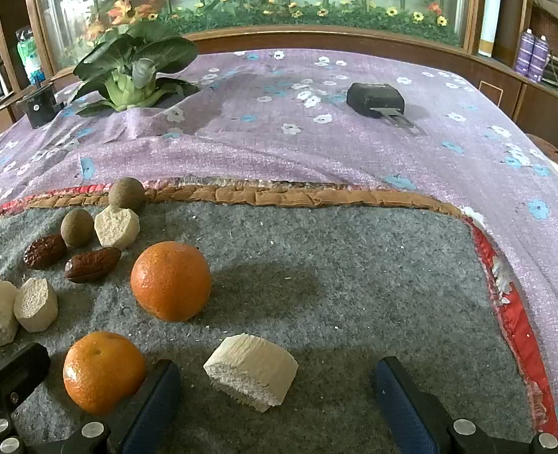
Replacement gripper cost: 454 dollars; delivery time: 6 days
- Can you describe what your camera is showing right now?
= Two orange fruits, some pale chunks and a few small brown items sit on a grey mat, with a flowered purple cloth, a leafy green plant and a small black object behind them.
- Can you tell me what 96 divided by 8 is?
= 96 divided by 8 is 12.
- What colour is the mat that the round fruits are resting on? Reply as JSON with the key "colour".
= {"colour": "grey"}
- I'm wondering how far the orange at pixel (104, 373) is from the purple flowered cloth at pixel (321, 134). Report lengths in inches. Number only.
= 9.4
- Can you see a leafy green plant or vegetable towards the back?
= Yes, at the back left.
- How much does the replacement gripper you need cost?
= 454 dollars
